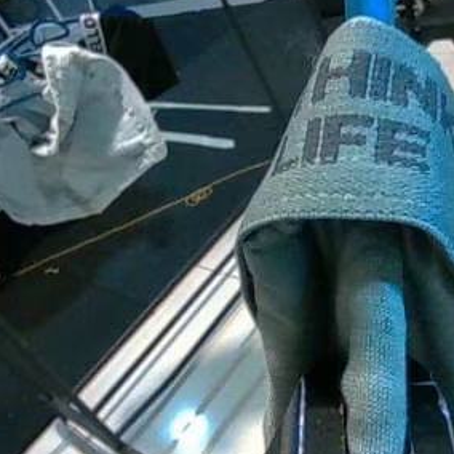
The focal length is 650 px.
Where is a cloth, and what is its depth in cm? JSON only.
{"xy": [55, 146], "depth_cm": 106.2}
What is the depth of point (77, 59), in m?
1.006
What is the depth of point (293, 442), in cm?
7.7
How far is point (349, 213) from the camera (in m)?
0.087
